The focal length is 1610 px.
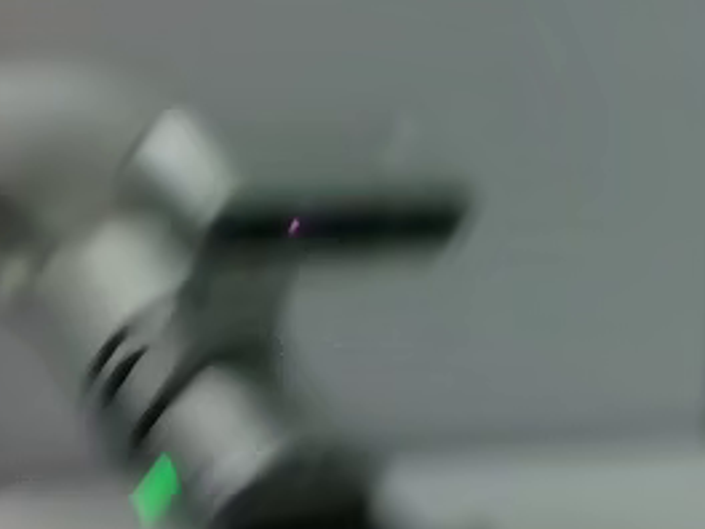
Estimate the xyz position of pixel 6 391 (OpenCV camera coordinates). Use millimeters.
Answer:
(-160, 59, 782)

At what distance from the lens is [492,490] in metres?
0.743

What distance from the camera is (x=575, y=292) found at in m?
0.804

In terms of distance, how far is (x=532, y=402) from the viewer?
0.828 metres

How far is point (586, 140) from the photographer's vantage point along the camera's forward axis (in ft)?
2.537

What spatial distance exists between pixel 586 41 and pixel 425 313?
158 millimetres

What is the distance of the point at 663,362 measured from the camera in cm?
82.3

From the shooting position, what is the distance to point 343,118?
76.8 cm

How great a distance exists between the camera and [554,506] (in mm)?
726

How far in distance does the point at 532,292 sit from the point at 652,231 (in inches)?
2.66

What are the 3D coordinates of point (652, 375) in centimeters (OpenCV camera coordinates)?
(15.5, 5.8, 82.6)

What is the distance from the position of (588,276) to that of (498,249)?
1.93 inches

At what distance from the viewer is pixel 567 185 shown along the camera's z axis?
0.782 meters

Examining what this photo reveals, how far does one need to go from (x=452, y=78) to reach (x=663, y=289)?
156 millimetres

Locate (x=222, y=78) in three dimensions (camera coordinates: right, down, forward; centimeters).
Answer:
(-5.9, -8.6, 75.5)

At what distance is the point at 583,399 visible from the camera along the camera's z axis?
0.827m

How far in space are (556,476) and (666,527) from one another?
0.218ft
